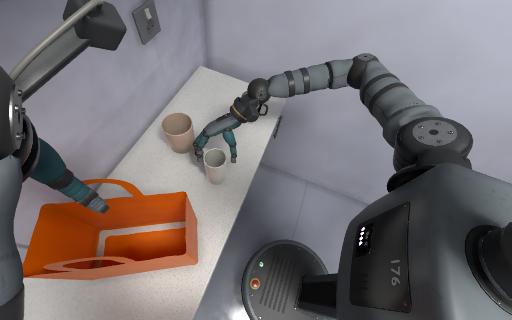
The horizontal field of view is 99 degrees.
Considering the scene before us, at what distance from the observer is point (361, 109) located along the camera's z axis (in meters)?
0.962

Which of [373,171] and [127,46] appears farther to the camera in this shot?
[373,171]

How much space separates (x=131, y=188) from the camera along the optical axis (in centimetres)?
40.5

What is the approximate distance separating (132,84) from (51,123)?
0.241 m

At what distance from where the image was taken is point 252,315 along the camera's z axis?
3.219 feet

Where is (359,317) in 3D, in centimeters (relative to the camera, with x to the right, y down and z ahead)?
(13.7, 20.9, 28.9)

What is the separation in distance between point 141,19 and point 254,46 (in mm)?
450

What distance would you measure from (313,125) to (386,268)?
3.093ft

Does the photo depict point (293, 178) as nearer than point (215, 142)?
No

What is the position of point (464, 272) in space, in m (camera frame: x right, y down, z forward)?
(0.187, 0.101, 0.196)

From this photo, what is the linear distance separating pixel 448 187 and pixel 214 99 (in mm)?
810

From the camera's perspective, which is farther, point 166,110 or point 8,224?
point 166,110

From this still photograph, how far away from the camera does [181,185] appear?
698mm

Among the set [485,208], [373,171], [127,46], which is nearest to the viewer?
[485,208]

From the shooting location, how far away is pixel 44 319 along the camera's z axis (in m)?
0.500

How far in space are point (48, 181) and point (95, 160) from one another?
49.7 centimetres

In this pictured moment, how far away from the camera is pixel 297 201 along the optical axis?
59.66 inches

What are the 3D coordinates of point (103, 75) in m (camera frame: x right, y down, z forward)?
(-0.377, -0.209, 0.539)

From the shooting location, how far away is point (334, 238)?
4.657 feet

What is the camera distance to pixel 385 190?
1372mm

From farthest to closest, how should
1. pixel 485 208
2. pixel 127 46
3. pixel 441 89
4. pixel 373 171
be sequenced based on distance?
pixel 373 171 → pixel 441 89 → pixel 127 46 → pixel 485 208

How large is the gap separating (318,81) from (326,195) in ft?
3.889

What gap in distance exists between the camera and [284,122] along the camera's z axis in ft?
3.933
